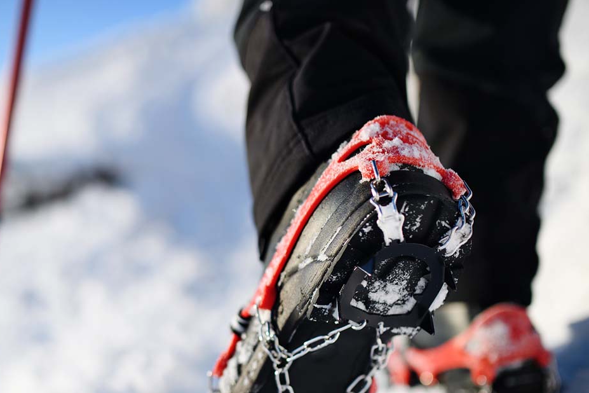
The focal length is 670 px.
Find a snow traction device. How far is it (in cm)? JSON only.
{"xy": [337, 304], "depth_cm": 39.0}
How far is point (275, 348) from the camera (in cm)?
42.6
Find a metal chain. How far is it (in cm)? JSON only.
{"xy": [288, 359], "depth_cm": 42.8}
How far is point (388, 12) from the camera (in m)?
0.462
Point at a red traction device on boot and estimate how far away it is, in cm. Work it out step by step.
Location: (346, 161)
Opposite edges: (211, 372), (415, 127)
Size in the image = √((415 − 211)² + (372 − 127)²) = 319 px
True size ≈ 18.5 cm
Depth = focal length × true size ÷ size in the image = 670 × 18.5 ÷ 319 = 38.9 cm
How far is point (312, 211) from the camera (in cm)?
40.0
